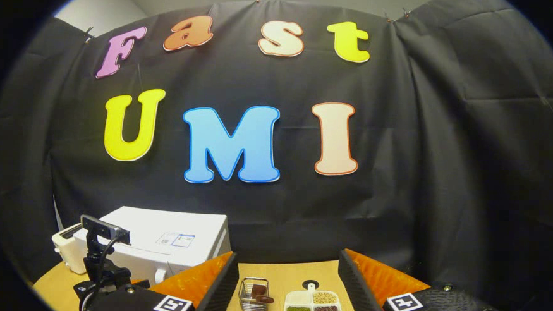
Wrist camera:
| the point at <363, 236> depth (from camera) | 29 in |
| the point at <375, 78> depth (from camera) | 30 in |
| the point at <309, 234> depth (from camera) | 29 in |
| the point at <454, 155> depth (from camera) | 20 in |
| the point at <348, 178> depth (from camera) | 30 in |
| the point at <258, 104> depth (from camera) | 29 in |
